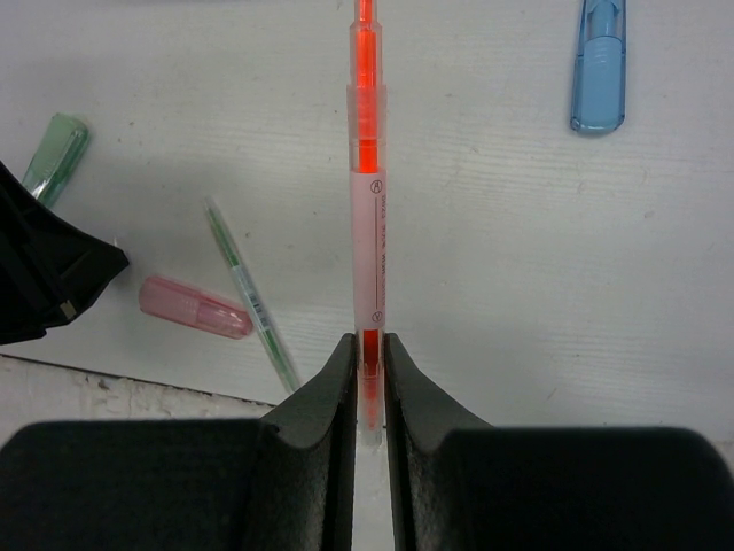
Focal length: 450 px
Prompt: The green marker seen at (56, 155) or the orange pen seen at (367, 172), farther from camera?
(1) the green marker
(2) the orange pen
Response: (1)

Prompt: Where along the depth axis is the pink marker seen at (196, 305), counting from the camera?
(1) 16.7 cm
(2) 30.9 cm
Response: (2)

Prompt: Which has the larger distance to the camera, the spot at (373, 217) or the blue marker seen at (599, 63)?
(1) the spot at (373, 217)
(2) the blue marker seen at (599, 63)
Response: (2)

Prompt: Using depth, how far is the green pen seen at (254, 299) from the spot at (98, 218)?
(1) 14.1 cm
(2) 24.6 cm
Response: (1)

Prompt: What's the distance between the green marker seen at (56, 155) and the orange pen seen at (367, 172)?
(1) 182.1 cm
(2) 31.9 cm
(3) 57.0 cm
(4) 101.9 cm
Response: (2)

